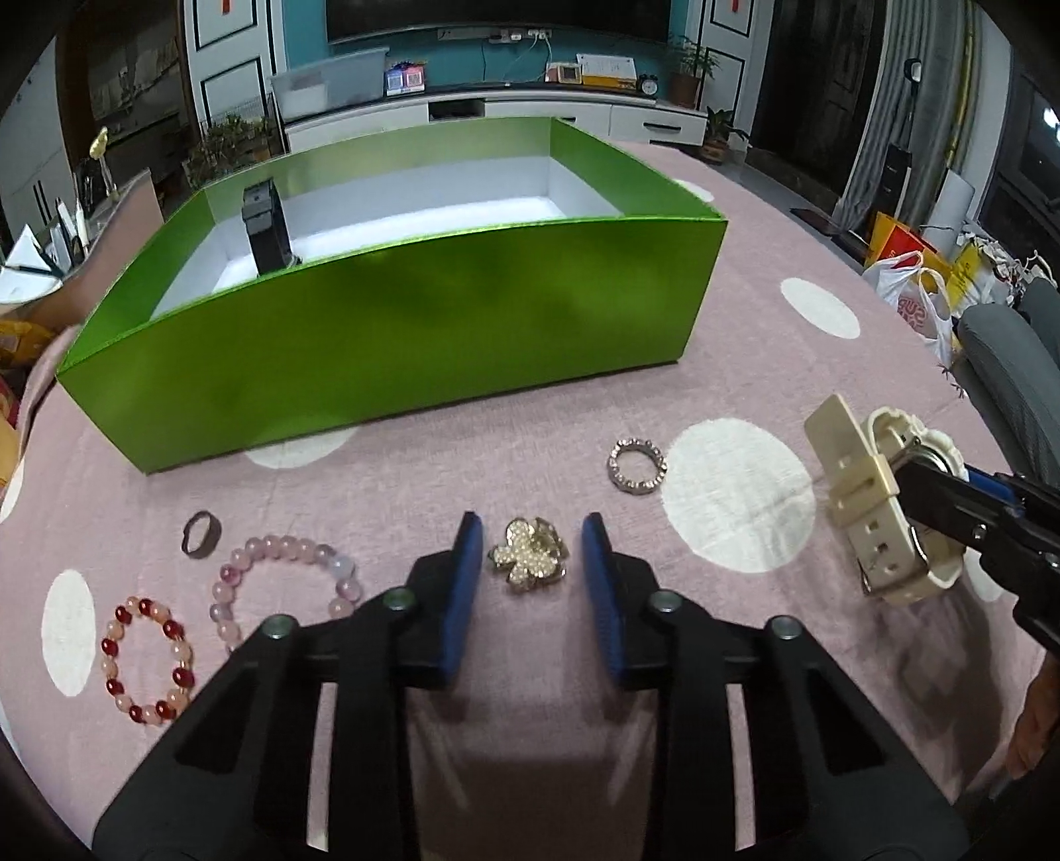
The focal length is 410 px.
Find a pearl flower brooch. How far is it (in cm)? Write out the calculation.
Position in the image: (530, 550)
Opposite edges: (505, 579), (557, 531)
Size in pixels = √((557 − 505)² + (579 − 531)²) = 71 px
Physical size ≈ 2.2 cm
Depth = focal length × physical size ÷ size in pixels = 410 × 2.2 ÷ 71 = 12.7 cm
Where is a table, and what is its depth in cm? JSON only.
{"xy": [729, 332], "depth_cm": 20.2}
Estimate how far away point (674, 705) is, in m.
0.051
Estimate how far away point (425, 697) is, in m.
0.096
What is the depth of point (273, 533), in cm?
12.4
